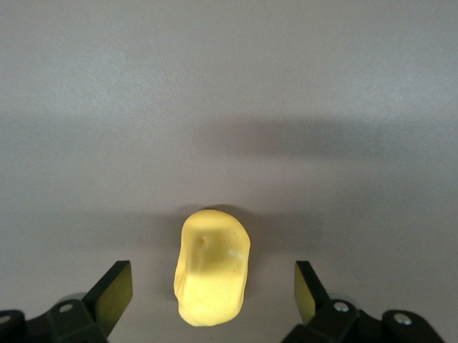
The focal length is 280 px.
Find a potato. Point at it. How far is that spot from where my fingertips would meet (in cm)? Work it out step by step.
Where the fingertips would meet: at (213, 279), depth ~ 16.4 cm
Potato: at (212, 266), depth ~ 18.5 cm
Ahead = object depth - fingertip depth = 18.5 - 16.4 = 2.1 cm
Right of the fingertips ~ -0.2 cm
Down from the fingertips ~ -0.1 cm
Straight-line distance = sqrt(ahead**2 + right**2 + down**2) = sqrt(2.1**2 + (-0.2)**2 + (-0.1)**2) = 2.1 cm
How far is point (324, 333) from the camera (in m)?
0.086
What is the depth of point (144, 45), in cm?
20.2
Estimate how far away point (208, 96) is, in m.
0.210
